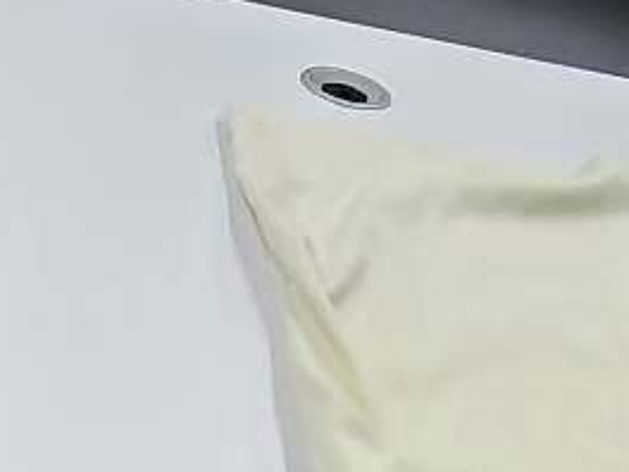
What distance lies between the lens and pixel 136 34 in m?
0.448

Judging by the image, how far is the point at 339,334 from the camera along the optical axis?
263 millimetres

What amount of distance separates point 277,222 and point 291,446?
0.344 feet

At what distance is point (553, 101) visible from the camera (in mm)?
548

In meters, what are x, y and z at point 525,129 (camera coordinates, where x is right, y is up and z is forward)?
(0.147, 0.074, 0.498)

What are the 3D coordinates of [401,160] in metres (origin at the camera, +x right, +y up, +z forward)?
(0.047, 0.040, 0.385)

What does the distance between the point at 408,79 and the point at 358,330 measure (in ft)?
0.905

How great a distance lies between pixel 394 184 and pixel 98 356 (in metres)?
0.172

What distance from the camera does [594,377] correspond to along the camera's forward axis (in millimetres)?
290

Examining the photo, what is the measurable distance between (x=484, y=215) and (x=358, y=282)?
0.098 meters

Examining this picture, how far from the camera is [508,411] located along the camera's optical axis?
0.264 metres

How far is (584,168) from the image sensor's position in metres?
0.468

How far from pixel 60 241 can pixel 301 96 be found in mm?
200

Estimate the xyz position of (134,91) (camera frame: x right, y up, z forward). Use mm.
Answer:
(-94, 76, 397)

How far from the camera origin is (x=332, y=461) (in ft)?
0.731

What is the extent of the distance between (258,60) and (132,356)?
0.265 metres

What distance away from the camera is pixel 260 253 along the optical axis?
0.311m

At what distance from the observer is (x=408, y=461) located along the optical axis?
0.748ft
